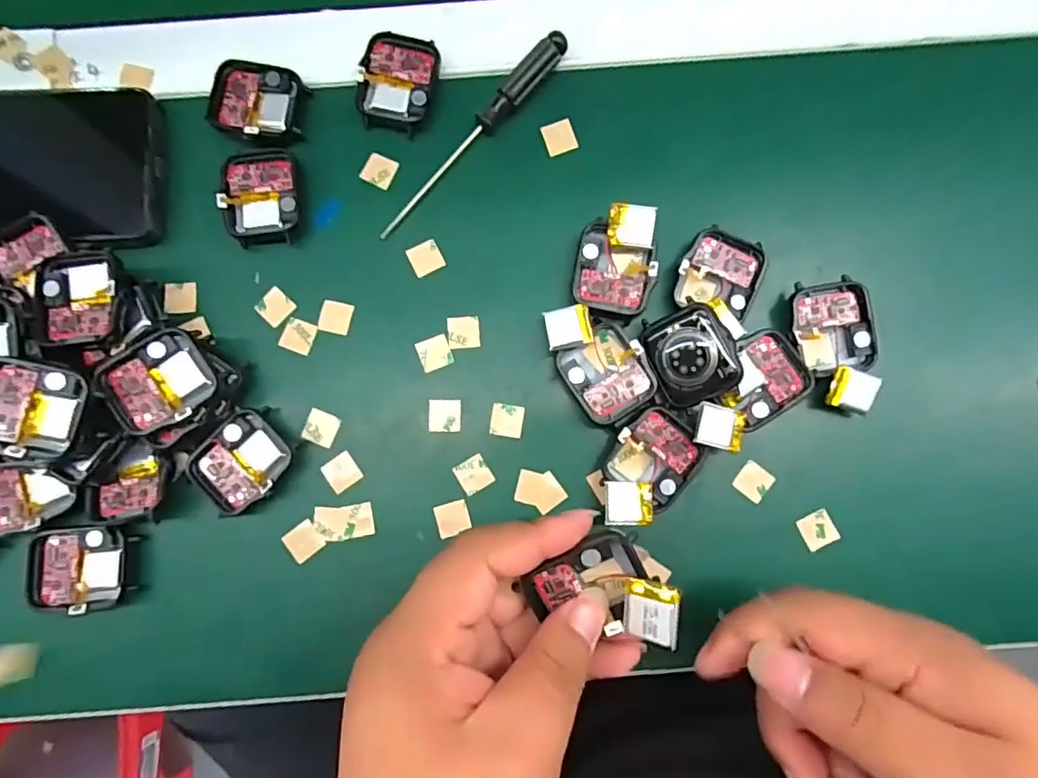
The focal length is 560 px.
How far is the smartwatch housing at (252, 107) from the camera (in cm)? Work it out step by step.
Edge pixels: (210, 93), (302, 111)
Real size across the line of sight ≈ 4.7 cm
Size in pixels = √((302 - 210)² + (111 - 93)²) = 94 px
Depth = focal length · real size / size in pixels = 560 · 4.7 / 94 = 28.0 cm
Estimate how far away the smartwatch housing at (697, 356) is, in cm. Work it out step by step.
Edge pixels: (677, 311), (711, 400)
Real size across the line of sight ≈ 4.4 cm
Size in pixels = √((711 - 677)² + (400 - 311)²) = 95 px
Depth = focal length · real size / size in pixels = 560 · 4.4 / 95 = 25.9 cm
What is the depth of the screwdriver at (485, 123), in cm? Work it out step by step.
Edge pixels: (565, 36), (380, 235)
Real size across the line of sight ≈ 13.5 cm
Size in pixels = √((565 - 380)² + (235 - 36)²) = 272 px
Depth = focal length · real size / size in pixels = 560 · 13.5 / 272 = 27.8 cm
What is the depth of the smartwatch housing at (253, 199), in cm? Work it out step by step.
Edge pixels: (257, 152), (257, 244)
Real size across the line of sight ≈ 4.6 cm
Size in pixels = 244 - 152 = 92 px
Depth = focal length · real size / size in pixels = 560 · 4.6 / 92 = 28.0 cm
